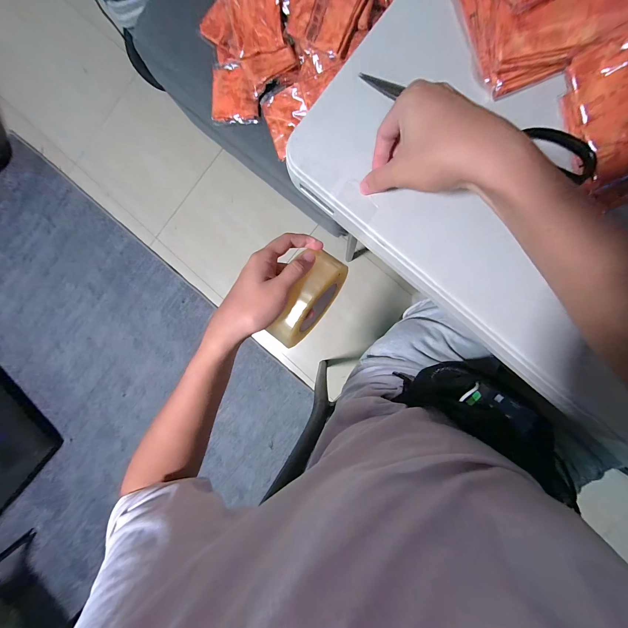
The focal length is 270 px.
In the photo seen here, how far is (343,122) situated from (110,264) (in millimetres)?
1292

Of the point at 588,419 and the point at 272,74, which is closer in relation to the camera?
the point at 588,419

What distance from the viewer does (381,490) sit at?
0.22 m

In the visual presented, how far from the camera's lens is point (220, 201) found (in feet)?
3.62

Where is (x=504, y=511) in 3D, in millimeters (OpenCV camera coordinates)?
(165, 171, 233)

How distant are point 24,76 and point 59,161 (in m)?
0.38

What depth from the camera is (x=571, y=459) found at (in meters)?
0.42

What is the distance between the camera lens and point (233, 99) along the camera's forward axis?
64.3 cm

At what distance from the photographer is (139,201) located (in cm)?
114.8

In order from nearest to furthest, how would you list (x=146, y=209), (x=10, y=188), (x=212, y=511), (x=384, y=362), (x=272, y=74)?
(x=212, y=511) < (x=384, y=362) < (x=272, y=74) < (x=146, y=209) < (x=10, y=188)

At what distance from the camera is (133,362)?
1.21m

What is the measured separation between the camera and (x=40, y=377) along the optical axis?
126.7 centimetres

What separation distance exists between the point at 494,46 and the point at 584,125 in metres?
0.12

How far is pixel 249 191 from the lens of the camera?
41.74 inches

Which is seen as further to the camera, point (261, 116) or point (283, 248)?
point (261, 116)

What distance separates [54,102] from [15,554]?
216.7 centimetres

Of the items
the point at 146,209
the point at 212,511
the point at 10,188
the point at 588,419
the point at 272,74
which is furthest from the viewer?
the point at 10,188

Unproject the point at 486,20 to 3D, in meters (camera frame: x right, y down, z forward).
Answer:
(0.167, -0.284, 0.260)

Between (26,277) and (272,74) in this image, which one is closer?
(272,74)

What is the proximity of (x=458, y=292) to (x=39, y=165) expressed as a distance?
5.884 feet

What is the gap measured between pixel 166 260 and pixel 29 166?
0.82 metres

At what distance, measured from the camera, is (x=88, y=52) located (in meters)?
1.13

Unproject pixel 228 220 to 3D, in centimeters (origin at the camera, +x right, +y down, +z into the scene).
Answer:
(-35.8, -38.7, 111.6)
